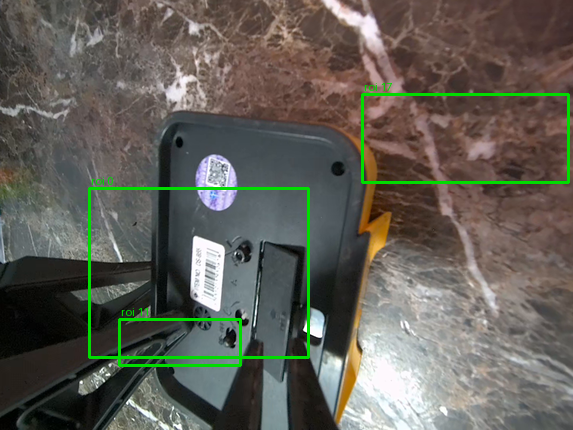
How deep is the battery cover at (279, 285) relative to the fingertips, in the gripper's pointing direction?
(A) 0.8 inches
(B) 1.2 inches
(A)
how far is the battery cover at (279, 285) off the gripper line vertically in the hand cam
up: 0.4 inches
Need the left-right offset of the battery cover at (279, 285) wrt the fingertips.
right: 0.1 inches
